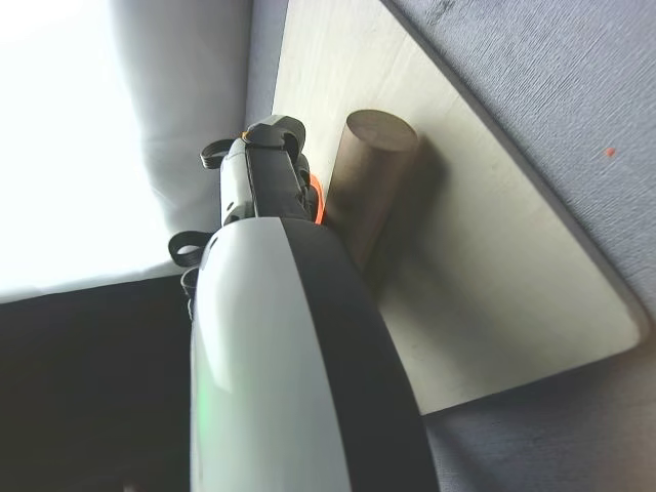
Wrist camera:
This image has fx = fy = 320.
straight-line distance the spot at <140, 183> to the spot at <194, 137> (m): 0.089
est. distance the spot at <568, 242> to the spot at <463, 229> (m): 0.034
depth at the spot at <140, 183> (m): 0.366
